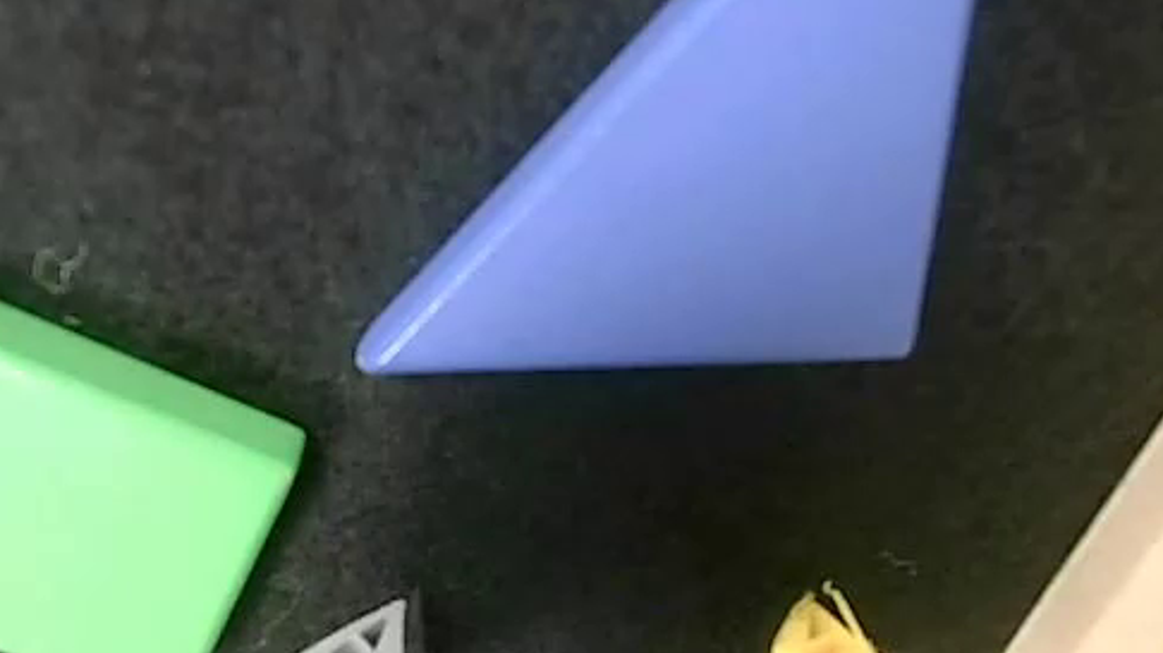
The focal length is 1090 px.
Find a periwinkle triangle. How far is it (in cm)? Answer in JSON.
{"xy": [735, 178], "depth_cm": 8.3}
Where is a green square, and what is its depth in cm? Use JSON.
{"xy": [68, 493], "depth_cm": 10.2}
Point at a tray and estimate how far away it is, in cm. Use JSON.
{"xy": [1142, 606], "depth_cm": 11.2}
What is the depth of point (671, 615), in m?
0.119
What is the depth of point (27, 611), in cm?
11.0
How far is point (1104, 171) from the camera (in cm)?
9.2
